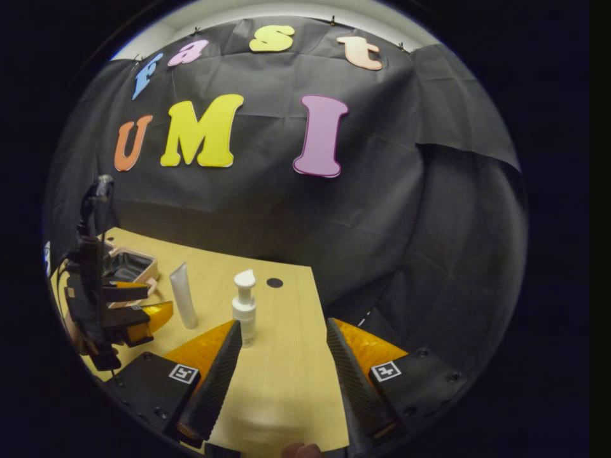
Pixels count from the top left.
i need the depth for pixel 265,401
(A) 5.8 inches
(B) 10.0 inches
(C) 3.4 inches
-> B
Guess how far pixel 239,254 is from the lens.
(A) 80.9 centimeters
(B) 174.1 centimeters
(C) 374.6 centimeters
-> A
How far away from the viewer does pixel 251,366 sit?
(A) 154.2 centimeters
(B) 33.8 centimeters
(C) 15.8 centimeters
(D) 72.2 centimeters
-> B
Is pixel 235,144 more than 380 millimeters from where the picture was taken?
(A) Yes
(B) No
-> A
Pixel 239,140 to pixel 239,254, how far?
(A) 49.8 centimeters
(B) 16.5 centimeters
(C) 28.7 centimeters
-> A
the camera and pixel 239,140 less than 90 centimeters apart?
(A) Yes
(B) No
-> A
